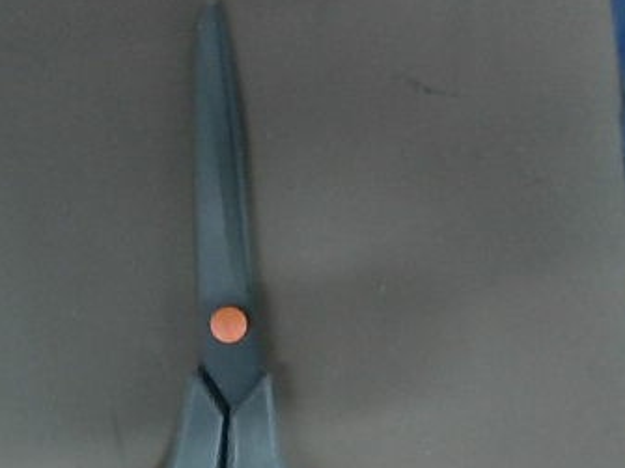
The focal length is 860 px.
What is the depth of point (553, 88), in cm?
22.4
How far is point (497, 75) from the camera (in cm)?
22.4
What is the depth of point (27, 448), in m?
0.259
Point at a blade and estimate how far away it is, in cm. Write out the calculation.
Location: (221, 174)
Edges: (207, 6), (234, 403)
Span in pixels = √((234 − 207)² + (403 − 6)²) = 398 px
Real span ≈ 10.6 cm
Depth = focal length × real span ÷ span in pixels = 860 × 10.6 ÷ 398 = 22.9 cm
